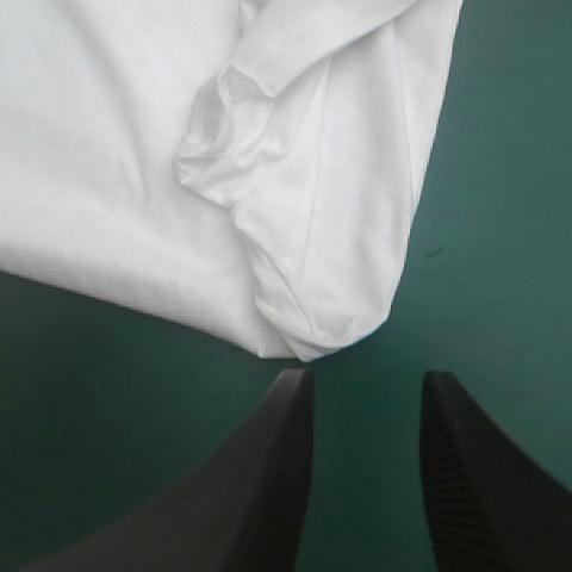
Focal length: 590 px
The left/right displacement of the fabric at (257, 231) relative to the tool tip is 0.046 meters left.
